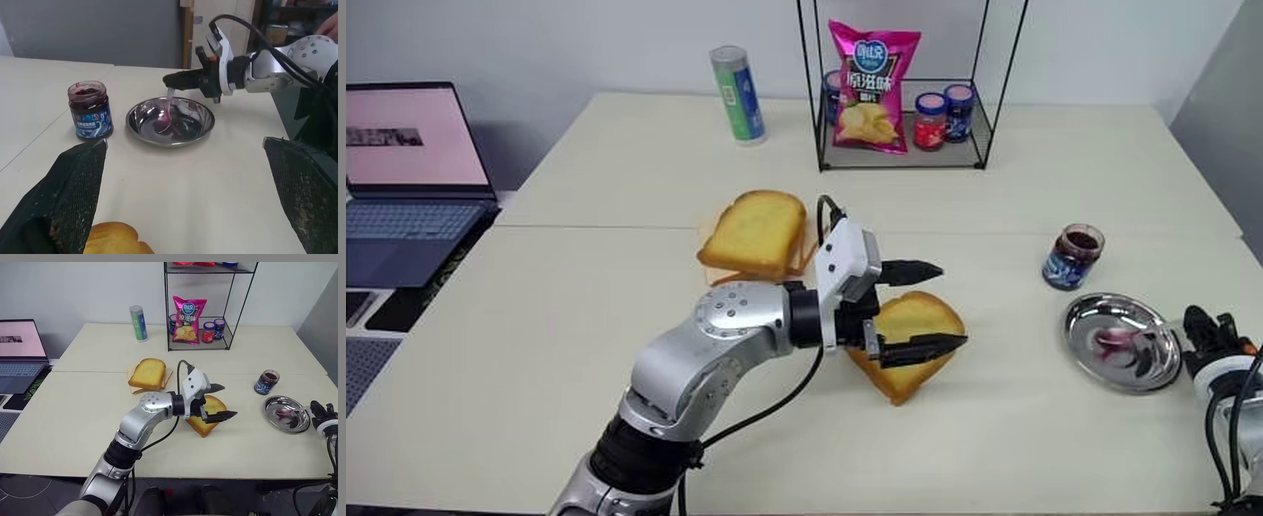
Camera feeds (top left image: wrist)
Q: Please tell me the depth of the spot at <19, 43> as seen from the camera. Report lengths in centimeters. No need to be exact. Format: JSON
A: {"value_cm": 76}
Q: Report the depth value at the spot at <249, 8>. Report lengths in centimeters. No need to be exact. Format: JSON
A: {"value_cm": 91}
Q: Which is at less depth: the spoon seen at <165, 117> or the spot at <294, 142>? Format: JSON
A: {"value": "spot at <294, 142>"}
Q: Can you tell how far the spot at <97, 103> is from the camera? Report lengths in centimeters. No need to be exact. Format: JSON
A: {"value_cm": 32}
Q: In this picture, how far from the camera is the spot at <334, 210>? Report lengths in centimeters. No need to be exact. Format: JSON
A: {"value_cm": 6}
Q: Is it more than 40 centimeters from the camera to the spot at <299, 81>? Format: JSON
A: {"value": false}
